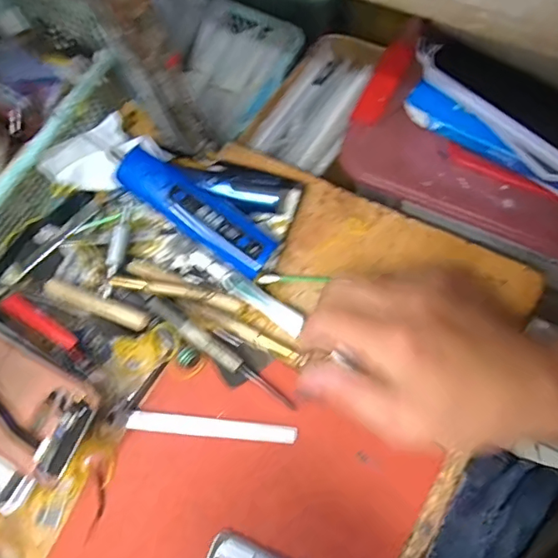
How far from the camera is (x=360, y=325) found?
27.0 centimetres

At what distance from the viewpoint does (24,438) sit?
34.3cm

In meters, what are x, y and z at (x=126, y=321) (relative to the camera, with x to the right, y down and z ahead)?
(-0.110, 0.031, 0.376)

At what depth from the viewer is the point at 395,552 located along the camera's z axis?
33.2 centimetres

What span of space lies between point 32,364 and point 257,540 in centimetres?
19.1

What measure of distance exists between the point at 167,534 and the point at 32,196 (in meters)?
0.278

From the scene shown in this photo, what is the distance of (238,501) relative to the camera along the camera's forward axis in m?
0.350

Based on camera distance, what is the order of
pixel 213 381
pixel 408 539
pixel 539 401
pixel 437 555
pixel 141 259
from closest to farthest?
pixel 539 401
pixel 408 539
pixel 213 381
pixel 141 259
pixel 437 555

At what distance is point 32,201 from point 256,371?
229 millimetres

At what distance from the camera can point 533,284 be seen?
1.237ft

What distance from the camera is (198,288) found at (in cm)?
39.8

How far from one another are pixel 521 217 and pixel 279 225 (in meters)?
0.198

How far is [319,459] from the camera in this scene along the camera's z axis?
0.354 m

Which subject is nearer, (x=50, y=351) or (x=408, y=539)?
(x=408, y=539)

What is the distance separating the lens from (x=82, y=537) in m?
0.359

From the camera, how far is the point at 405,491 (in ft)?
1.131

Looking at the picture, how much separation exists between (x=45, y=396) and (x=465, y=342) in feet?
0.878

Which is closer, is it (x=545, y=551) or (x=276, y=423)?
(x=276, y=423)

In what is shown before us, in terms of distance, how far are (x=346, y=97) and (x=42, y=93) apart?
0.933ft

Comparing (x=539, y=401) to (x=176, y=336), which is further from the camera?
(x=176, y=336)

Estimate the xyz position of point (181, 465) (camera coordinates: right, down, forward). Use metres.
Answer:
(-0.067, 0.128, 0.360)

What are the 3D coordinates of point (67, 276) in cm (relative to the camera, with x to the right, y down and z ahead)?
(-17.2, -0.2, 42.8)

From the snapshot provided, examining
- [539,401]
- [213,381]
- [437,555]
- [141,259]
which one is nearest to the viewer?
[539,401]
